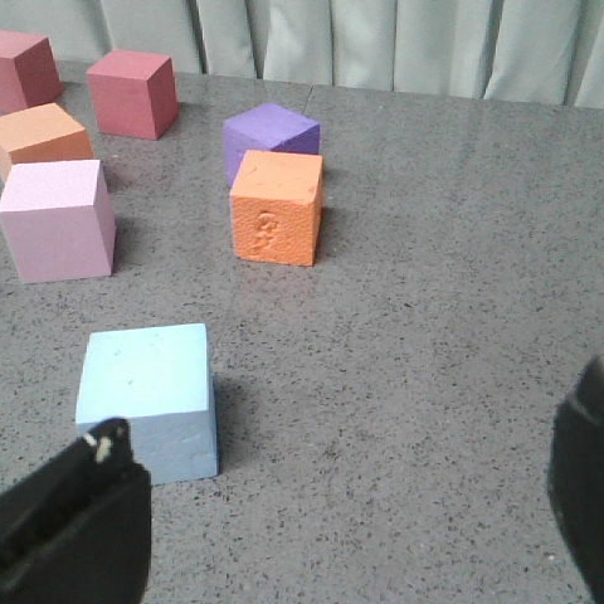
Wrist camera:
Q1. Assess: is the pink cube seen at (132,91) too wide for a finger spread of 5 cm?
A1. Yes

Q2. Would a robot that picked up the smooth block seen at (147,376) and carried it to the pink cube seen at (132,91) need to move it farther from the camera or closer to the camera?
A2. Farther

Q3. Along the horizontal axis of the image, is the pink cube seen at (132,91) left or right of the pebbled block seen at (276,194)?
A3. Left

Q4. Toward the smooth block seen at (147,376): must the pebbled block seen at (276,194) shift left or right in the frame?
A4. Left

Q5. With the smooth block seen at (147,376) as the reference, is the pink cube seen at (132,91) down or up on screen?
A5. Up

